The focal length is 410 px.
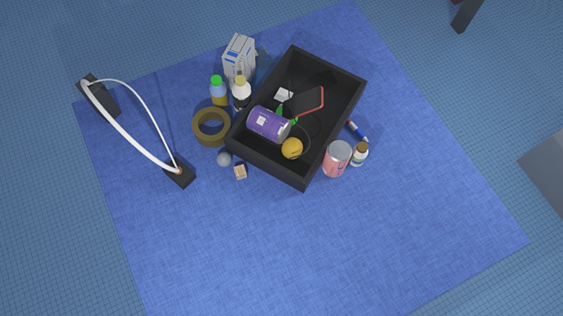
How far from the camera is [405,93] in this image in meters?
1.294

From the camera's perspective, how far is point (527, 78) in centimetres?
222.2

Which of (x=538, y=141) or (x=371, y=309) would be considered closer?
(x=371, y=309)

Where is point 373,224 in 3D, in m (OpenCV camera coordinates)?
(0.252, 0.183, 1.122)

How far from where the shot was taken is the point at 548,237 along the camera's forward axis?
6.156ft

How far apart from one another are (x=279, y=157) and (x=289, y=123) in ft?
0.364

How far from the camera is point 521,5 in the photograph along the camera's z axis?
242.7 centimetres

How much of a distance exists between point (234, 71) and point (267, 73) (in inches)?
6.42

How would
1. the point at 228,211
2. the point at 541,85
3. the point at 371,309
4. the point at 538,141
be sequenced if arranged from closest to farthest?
the point at 371,309
the point at 228,211
the point at 538,141
the point at 541,85

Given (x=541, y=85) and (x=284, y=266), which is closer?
(x=284, y=266)

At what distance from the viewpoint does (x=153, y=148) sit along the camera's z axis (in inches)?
46.86

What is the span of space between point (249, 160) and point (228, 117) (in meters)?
0.140

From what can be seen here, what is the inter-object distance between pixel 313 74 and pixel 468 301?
1.208 meters

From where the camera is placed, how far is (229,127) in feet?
3.845

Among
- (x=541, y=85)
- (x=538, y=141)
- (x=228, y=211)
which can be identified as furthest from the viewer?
(x=541, y=85)

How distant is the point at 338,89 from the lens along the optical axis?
50.70 inches

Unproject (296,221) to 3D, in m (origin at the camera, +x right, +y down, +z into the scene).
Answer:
(0.040, 0.172, 1.119)

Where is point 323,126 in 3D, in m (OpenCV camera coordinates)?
(0.127, -0.093, 1.233)

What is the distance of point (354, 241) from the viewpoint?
3.615ft

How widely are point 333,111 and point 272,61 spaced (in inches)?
10.32

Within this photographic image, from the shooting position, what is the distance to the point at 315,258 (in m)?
1.081

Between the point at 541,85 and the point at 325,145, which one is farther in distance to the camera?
the point at 541,85

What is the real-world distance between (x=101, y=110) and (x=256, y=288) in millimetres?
575
